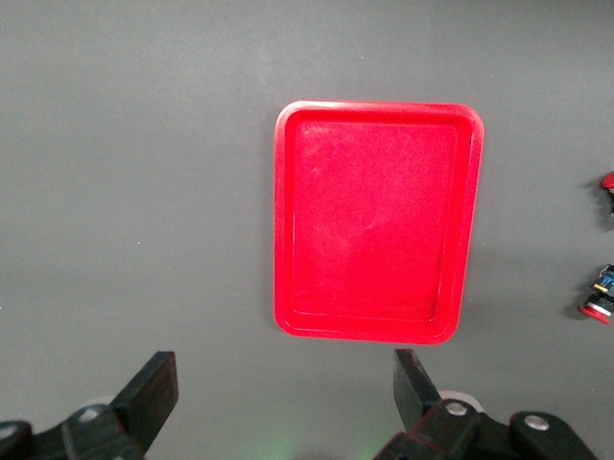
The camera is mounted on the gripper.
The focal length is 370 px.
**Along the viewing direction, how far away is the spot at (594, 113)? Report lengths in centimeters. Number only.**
47.4

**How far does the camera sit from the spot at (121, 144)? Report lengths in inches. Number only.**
20.8

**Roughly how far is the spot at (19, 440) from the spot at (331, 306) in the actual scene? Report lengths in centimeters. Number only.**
48.4

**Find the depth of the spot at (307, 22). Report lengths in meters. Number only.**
0.472

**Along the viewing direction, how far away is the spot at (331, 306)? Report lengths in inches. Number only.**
22.2

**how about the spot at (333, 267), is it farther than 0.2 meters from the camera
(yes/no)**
Yes

